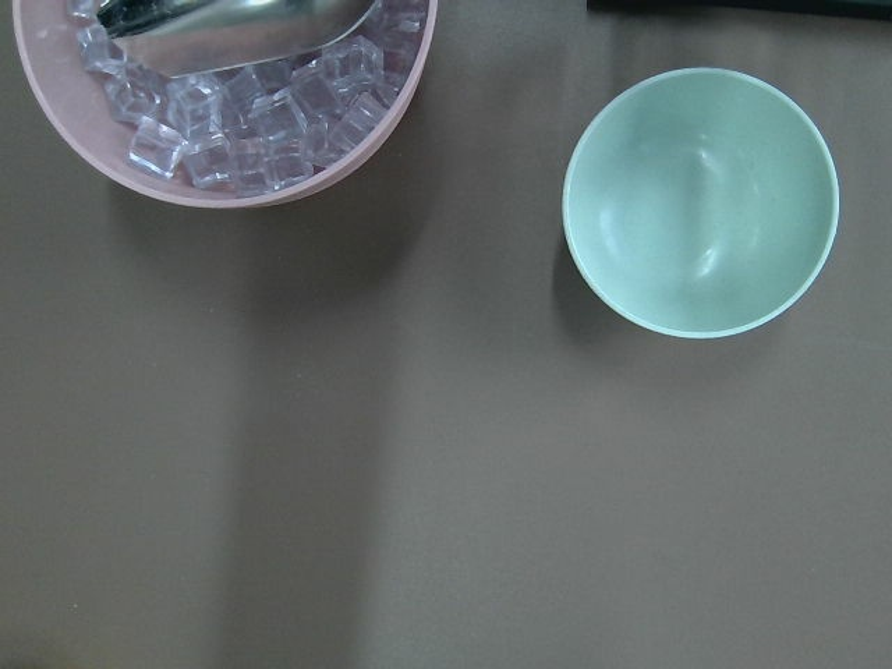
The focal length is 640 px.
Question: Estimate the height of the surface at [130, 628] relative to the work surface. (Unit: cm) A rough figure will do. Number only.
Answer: 0

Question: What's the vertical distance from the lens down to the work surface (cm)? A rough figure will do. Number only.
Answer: 39

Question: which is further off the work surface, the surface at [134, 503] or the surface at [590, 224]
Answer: surface at [590, 224]

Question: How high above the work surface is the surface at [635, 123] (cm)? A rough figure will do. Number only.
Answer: 3

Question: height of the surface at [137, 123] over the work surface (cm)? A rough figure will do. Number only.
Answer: 6

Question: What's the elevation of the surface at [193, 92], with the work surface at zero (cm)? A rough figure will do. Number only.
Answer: 6

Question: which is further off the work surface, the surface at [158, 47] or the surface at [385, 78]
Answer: surface at [158, 47]

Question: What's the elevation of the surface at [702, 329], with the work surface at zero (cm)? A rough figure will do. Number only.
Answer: 5

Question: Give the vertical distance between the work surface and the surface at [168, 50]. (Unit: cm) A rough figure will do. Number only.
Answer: 8

